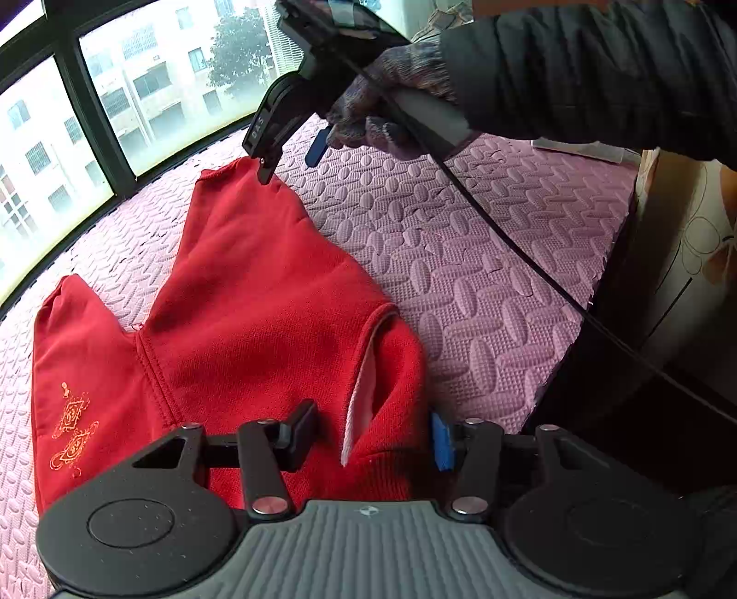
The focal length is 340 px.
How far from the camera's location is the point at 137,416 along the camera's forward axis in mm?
181

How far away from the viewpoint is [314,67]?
0.192 meters

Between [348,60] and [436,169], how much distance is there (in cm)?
17.8

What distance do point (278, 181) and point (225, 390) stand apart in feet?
0.823

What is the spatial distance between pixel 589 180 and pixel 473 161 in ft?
0.438

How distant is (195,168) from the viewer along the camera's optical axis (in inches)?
20.26

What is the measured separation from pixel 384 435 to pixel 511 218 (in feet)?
0.714

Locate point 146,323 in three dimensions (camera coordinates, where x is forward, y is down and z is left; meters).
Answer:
(0.211, -0.001, 0.163)

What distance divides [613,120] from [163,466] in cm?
26.4

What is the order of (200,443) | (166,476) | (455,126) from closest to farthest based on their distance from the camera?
(166,476)
(200,443)
(455,126)

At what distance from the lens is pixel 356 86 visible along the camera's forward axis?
0.199 m

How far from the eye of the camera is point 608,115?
0.137 m

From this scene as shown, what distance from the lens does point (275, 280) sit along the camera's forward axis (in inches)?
9.47

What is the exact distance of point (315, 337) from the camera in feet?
0.584

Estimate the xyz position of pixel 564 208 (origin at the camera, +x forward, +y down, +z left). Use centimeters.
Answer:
(26.0, -10.5, -17.4)

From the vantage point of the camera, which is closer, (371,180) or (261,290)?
(261,290)

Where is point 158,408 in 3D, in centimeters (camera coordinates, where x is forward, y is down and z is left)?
(17.2, 5.1, 12.7)

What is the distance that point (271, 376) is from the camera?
17.7 cm

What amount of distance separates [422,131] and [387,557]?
0.237m

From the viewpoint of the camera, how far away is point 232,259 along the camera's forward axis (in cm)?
27.2

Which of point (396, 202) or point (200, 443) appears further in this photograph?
point (396, 202)

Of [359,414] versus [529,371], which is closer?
[359,414]

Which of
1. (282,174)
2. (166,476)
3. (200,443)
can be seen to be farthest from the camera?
(282,174)
